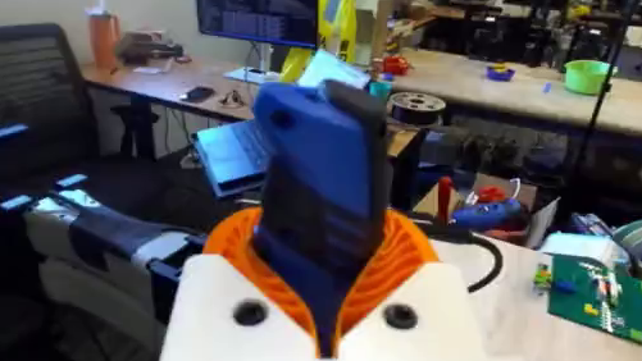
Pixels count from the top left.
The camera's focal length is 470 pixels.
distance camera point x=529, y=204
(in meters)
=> 1.12
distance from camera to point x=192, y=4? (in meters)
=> 2.84
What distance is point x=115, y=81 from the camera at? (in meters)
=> 1.95
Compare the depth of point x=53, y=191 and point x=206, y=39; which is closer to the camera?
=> point x=53, y=191
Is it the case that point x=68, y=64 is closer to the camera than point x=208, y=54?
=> yes
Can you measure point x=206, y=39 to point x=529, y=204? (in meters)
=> 2.44
